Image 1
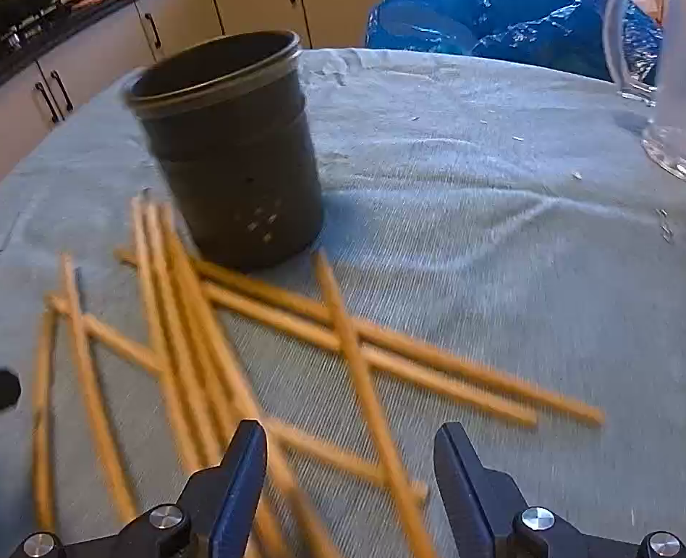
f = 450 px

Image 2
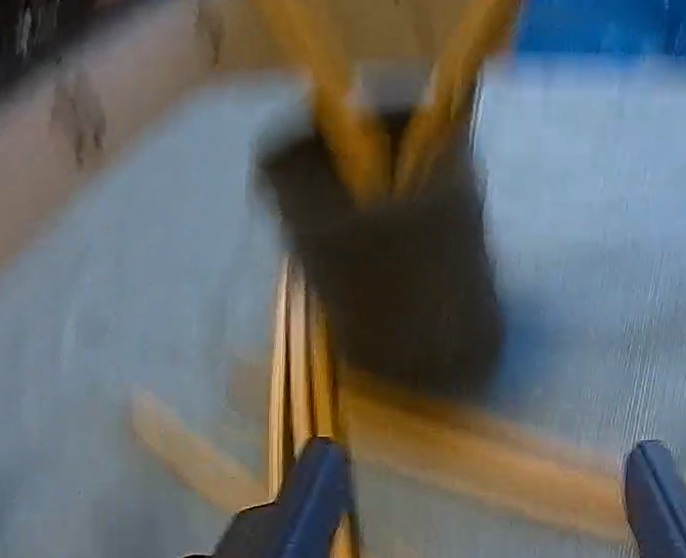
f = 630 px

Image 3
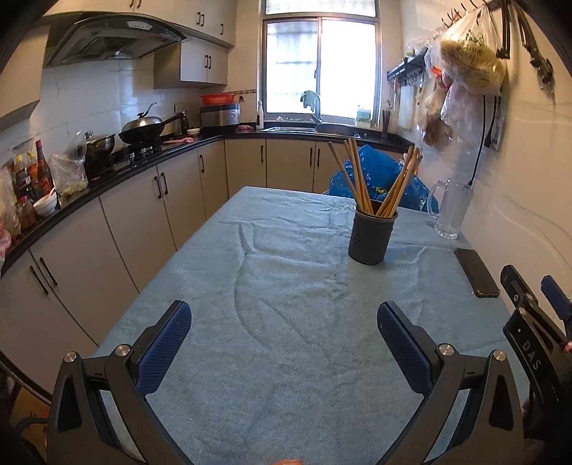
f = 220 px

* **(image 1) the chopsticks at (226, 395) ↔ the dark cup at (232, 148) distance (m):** 0.10
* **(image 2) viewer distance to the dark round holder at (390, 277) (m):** 0.21
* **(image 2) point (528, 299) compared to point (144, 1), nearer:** point (528, 299)
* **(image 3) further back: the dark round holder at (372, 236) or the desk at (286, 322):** dark round holder
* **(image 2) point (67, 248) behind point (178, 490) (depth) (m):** 0.22
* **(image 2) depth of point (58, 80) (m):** 1.08
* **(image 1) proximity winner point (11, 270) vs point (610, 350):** point (610, 350)
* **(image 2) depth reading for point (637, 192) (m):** 0.31
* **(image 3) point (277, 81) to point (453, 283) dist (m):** 2.24
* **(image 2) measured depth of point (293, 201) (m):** 0.20
